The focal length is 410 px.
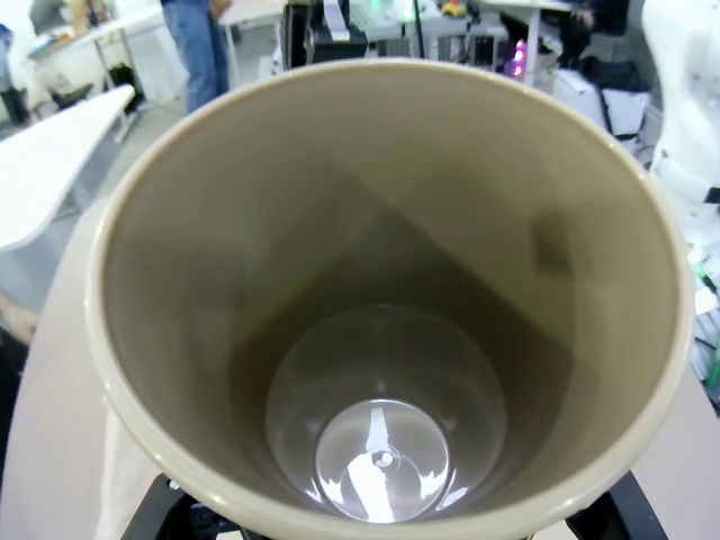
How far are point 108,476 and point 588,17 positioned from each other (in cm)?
226.9

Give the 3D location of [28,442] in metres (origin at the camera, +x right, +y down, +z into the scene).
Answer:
(-0.290, 0.146, 0.251)

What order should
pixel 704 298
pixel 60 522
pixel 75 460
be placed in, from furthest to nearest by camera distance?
pixel 704 298 > pixel 75 460 > pixel 60 522

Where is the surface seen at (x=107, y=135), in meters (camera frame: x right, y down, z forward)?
(-1.990, -1.110, 2.668)

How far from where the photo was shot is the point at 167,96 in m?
2.940

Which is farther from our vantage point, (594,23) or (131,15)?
(131,15)

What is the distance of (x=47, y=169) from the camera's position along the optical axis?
2.097 ft

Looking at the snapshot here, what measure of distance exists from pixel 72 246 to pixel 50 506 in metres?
0.326

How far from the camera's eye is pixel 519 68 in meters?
2.229

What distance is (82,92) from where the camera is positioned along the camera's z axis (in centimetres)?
254.6

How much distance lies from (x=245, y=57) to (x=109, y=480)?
3.524 m

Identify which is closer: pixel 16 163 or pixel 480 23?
pixel 16 163

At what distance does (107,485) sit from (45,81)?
3.725 meters

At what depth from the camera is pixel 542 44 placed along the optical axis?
194.4cm

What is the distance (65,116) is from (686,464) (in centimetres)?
132.3

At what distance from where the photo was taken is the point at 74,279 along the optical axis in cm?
38.4

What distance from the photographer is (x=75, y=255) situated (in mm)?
413

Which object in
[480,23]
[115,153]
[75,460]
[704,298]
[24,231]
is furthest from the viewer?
[115,153]

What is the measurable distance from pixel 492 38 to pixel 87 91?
9.989ft

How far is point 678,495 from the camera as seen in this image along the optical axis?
0.624 feet

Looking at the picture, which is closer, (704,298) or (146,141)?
(704,298)

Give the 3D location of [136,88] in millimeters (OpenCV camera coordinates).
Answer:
(-1901, -1602, 2871)

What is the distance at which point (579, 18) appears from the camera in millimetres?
1475
